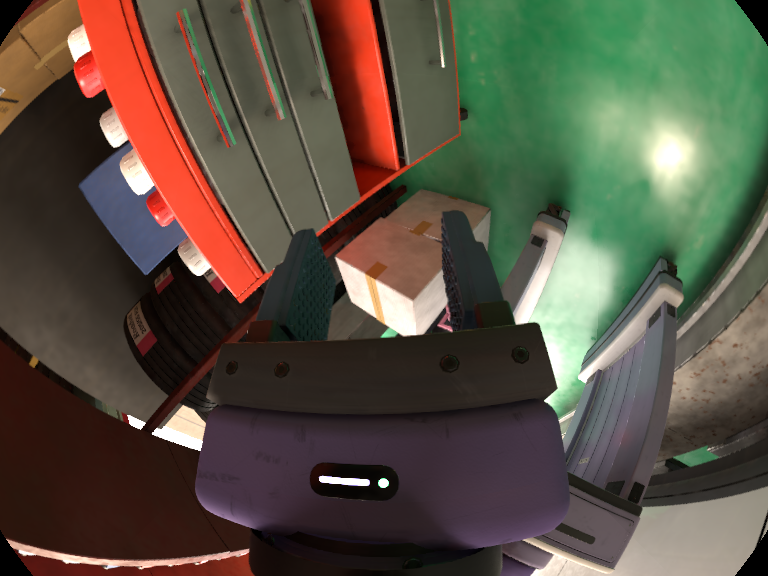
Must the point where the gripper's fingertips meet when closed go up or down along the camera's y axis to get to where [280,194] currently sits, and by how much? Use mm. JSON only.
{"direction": "up", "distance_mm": 138}

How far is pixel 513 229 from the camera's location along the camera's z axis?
1.042 meters

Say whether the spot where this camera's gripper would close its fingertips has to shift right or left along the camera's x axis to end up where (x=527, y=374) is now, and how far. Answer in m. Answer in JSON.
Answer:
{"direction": "right", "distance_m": 0.034}

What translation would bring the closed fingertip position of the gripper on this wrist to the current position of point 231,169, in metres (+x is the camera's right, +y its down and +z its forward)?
(-0.221, -0.154, 0.200)

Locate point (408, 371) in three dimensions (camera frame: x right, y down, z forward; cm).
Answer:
(0.6, 2.0, 6.2)

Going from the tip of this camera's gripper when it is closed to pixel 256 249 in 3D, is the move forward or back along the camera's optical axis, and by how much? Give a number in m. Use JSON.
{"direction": "forward", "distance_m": 0.297}

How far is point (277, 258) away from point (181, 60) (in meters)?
0.371

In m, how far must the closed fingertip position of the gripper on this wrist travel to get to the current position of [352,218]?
1.139

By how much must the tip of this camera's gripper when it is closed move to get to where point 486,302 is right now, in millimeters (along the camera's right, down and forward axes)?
(31, 23, -53)

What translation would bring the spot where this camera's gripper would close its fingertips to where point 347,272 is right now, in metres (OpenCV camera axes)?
(-0.137, -0.040, 0.894)

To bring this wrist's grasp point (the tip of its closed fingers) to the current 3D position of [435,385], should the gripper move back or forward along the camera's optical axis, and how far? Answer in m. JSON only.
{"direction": "back", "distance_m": 0.071}

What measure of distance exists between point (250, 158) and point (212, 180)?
0.220ft

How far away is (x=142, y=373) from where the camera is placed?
1152 millimetres

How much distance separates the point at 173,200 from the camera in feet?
0.951

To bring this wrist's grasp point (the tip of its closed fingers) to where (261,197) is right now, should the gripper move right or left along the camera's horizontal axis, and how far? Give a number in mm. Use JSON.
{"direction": "left", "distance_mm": 196}

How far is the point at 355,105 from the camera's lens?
1.847ft

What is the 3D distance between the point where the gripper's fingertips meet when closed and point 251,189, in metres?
0.344

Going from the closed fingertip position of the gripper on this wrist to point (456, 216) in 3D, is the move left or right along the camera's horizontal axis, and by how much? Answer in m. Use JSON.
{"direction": "right", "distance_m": 0.030}

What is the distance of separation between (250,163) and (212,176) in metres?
0.063

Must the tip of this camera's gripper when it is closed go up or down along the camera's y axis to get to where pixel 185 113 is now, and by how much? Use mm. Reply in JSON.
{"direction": "up", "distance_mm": 207}
